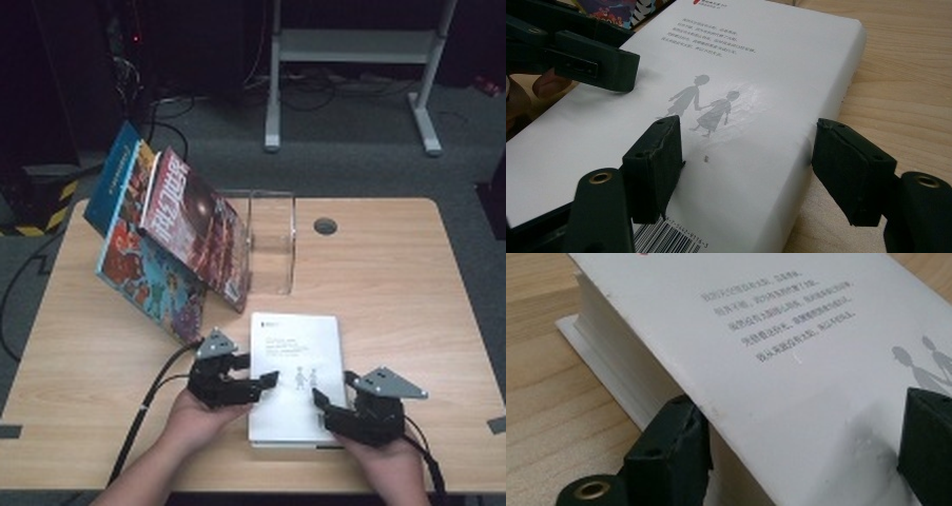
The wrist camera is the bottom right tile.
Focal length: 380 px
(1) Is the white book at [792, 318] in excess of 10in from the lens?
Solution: No
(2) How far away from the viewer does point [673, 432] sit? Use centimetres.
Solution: Roughly 7.2cm.
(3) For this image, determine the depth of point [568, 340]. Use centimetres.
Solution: 14.9cm from the camera.
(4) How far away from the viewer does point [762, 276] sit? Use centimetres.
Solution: 12.9cm or so.
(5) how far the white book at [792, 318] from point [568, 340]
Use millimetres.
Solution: Looks like 86mm.
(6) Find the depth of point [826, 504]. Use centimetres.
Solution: 7.8cm from the camera.
